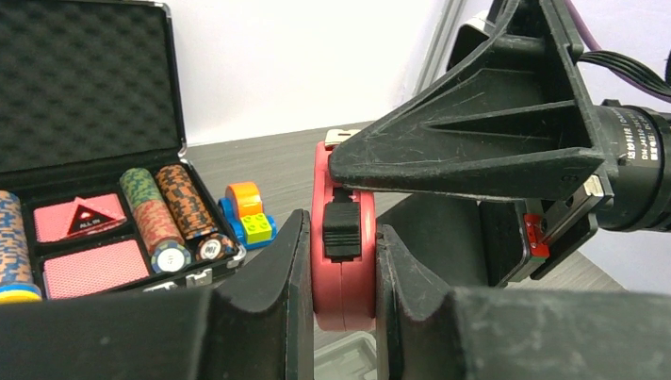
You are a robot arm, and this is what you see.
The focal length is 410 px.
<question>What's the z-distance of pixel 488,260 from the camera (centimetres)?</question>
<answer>about 19.7 centimetres</answer>
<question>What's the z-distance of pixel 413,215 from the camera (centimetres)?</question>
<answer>about 20.8 centimetres</answer>
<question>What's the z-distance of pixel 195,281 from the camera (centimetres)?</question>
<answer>about 45.0 centimetres</answer>
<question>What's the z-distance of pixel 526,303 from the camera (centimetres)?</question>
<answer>about 3.3 centimetres</answer>
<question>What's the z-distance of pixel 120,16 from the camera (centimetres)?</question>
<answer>about 50.9 centimetres</answer>
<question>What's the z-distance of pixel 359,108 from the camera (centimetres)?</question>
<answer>about 88.9 centimetres</answer>
